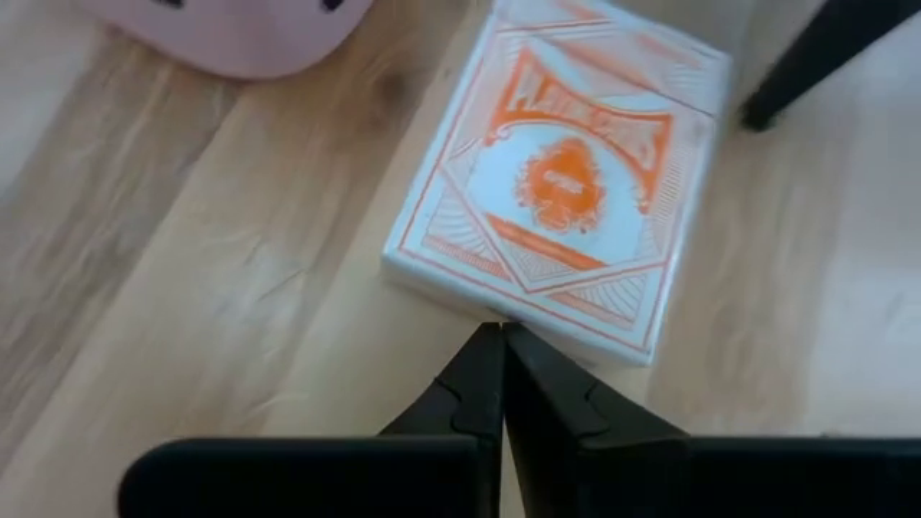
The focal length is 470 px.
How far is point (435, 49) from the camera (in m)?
0.136
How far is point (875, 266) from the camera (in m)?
0.146
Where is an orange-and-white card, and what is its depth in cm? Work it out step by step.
Location: (541, 225)
Edges: (444, 116), (689, 212)
Apparent size = √((689 − 444)² + (212 − 116)²) = 263 px
True size ≈ 6.5 cm
Depth = focal length × true size ÷ apparent size = 470 × 6.5 ÷ 263 = 11.6 cm
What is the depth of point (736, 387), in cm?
12.9
